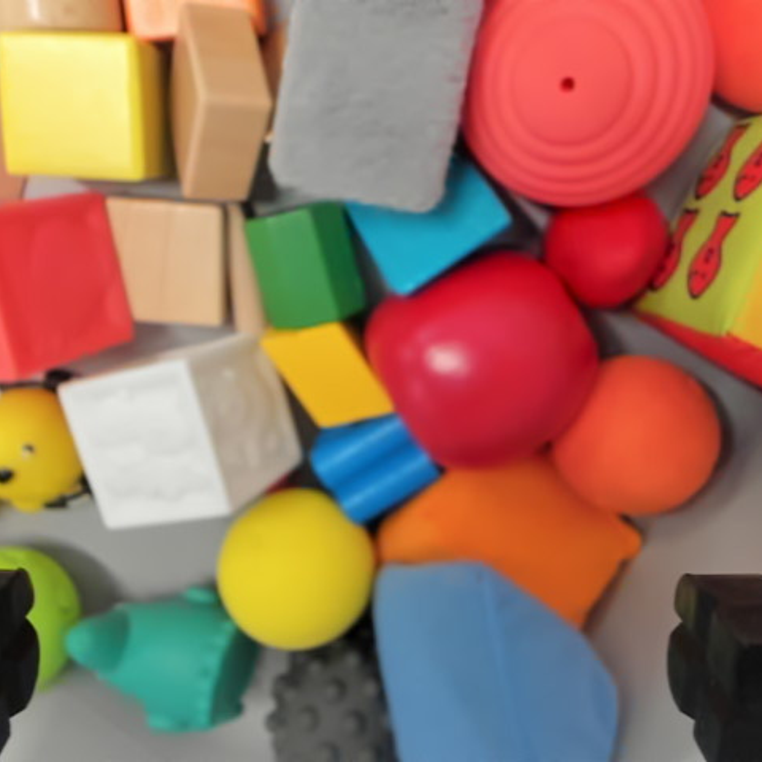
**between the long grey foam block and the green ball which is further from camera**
green ball

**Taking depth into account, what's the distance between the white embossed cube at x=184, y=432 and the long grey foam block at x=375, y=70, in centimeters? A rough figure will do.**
13

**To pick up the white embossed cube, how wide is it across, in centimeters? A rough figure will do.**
8

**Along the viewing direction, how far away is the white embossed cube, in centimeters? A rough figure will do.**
27

